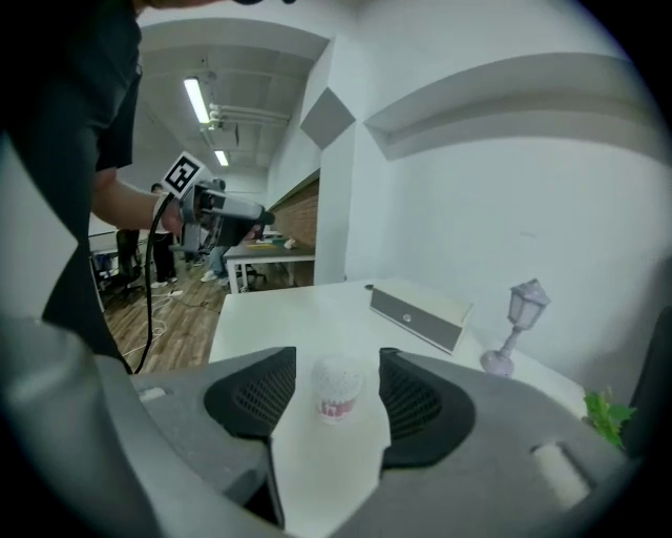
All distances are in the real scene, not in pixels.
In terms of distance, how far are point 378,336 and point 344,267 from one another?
1.420 ft

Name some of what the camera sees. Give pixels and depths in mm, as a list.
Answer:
- container [339, 391]: 142 mm

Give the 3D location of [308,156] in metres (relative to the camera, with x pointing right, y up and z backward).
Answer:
(-0.284, 1.097, -1.301)

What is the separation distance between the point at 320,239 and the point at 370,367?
82.9 centimetres

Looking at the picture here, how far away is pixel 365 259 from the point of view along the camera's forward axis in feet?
2.50

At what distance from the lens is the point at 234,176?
4.20 m

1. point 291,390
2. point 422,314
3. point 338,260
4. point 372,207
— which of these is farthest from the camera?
point 338,260

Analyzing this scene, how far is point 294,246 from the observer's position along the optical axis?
1536 millimetres

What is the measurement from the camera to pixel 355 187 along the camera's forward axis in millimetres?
639

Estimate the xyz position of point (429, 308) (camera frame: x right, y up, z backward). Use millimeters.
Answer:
(203, -82, -317)

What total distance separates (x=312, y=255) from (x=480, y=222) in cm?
117.7

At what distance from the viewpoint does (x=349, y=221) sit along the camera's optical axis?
672mm

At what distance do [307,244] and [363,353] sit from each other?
1616 mm

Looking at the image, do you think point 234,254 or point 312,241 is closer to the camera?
point 234,254

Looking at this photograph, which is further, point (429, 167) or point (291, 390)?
point (429, 167)

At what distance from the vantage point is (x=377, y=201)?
0.70 meters

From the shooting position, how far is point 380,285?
0.43 m

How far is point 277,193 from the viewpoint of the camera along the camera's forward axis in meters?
2.84
